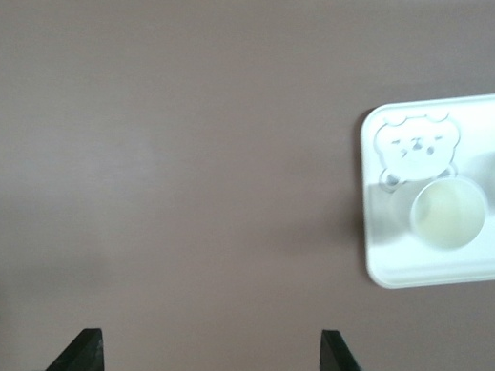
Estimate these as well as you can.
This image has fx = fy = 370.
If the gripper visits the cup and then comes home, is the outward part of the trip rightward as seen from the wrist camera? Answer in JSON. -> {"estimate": "yes"}
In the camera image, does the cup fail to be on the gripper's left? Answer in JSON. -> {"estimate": "yes"}
